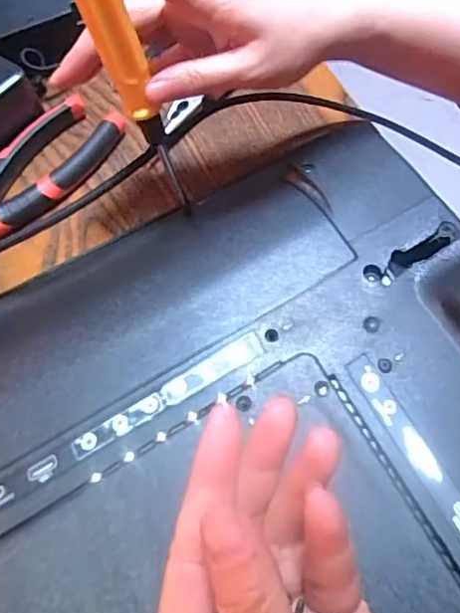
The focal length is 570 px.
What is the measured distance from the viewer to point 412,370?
0.888ft

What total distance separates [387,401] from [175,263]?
125 mm

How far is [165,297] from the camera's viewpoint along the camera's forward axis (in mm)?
295

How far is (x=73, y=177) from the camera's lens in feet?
1.216

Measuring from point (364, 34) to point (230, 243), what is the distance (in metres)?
0.132

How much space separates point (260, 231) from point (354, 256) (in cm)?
5.3

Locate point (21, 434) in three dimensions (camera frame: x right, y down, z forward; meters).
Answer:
(-0.086, 0.048, 0.275)

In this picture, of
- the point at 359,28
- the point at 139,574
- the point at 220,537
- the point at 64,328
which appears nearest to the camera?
the point at 220,537

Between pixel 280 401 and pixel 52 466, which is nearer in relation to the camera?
pixel 280 401

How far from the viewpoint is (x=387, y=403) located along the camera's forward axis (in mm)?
267

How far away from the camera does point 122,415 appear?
0.276m

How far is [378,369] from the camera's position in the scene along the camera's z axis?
0.894 feet

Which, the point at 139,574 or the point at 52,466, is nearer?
the point at 139,574

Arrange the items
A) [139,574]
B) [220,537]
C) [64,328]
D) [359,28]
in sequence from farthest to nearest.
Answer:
[64,328], [359,28], [139,574], [220,537]

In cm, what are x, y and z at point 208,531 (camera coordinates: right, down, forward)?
(-0.4, 5.6, 17.3)

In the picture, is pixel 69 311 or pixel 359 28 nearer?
pixel 359 28

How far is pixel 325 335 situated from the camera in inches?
11.02

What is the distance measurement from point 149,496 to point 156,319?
80mm

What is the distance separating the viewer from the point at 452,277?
0.275 meters

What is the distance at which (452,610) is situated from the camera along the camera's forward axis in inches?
8.68

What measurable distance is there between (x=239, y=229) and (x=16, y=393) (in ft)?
0.421

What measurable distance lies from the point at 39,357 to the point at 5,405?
2.3cm

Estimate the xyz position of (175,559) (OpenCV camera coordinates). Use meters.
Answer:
(-0.013, 0.067, 0.189)
